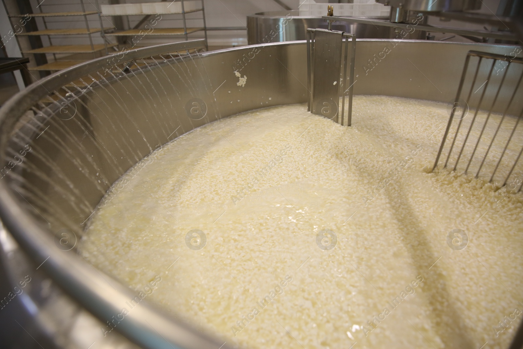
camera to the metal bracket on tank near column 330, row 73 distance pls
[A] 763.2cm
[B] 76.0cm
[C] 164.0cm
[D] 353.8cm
[C]
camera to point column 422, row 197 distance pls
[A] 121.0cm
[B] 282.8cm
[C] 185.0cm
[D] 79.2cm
[A]
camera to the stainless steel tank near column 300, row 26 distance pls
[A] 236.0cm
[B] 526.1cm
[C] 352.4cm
[A]
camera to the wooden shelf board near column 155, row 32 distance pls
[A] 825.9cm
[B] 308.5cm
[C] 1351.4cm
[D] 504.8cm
[B]
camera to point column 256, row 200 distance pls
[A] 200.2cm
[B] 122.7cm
[B]
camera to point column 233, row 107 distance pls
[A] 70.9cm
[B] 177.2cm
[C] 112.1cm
[B]
